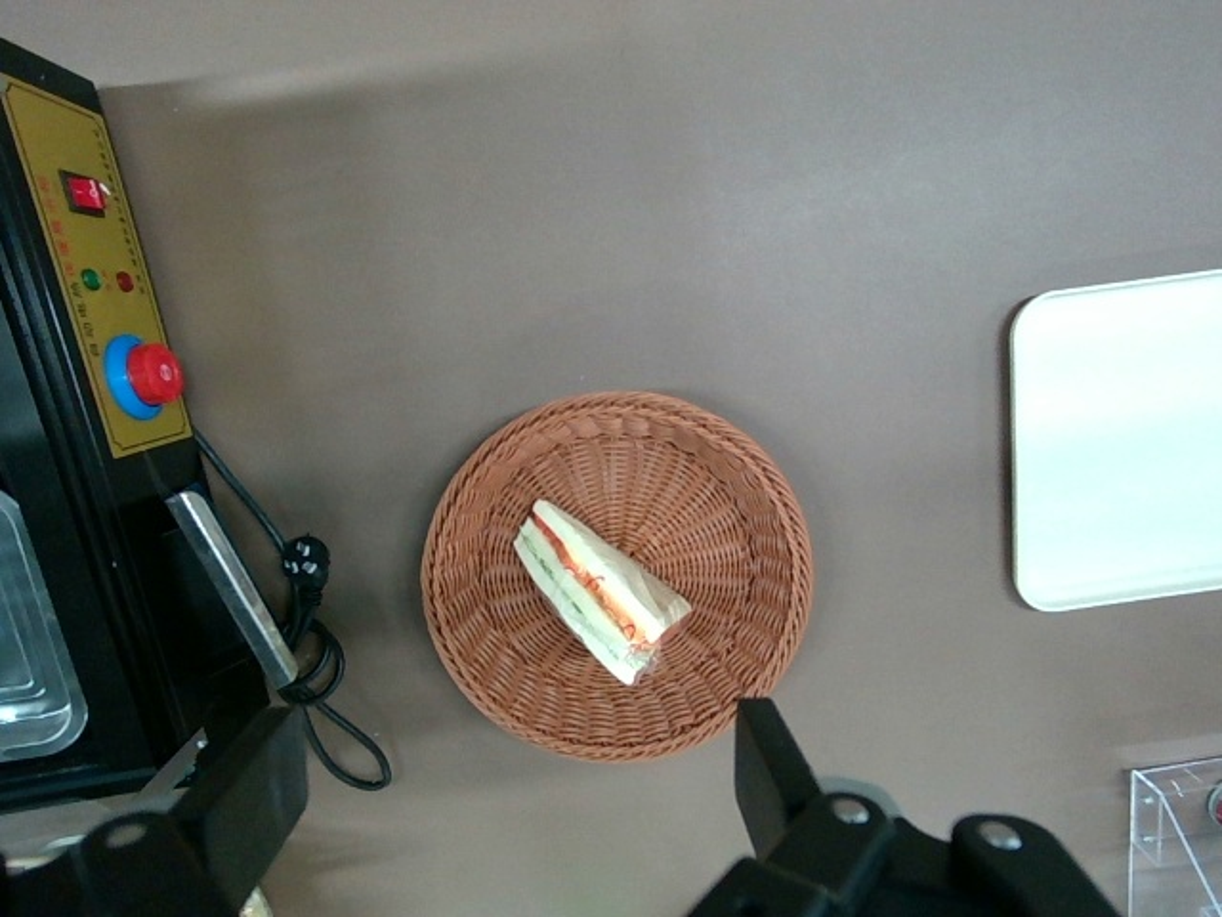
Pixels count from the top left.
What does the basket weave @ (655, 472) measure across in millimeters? About 291 millimetres.
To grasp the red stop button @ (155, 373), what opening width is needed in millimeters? My estimate is 35 millimetres.
